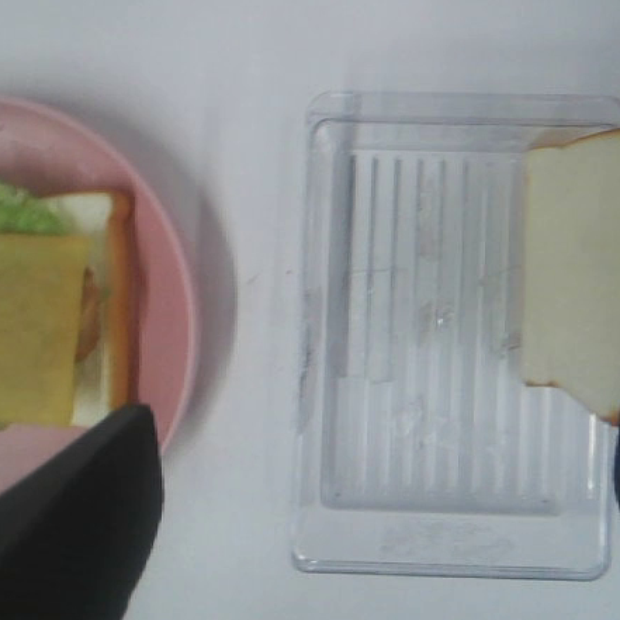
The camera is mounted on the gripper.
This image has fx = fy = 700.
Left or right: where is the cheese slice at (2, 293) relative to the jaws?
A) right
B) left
B)
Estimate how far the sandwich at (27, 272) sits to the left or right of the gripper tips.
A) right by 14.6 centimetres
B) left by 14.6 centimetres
B)
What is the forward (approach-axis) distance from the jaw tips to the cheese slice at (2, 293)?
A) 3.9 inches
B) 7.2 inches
B)
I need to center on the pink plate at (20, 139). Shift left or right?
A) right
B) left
B)
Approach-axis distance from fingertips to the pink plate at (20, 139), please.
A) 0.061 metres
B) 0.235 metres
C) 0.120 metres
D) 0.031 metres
B)
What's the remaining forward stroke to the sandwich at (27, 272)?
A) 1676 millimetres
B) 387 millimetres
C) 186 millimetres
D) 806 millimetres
C)
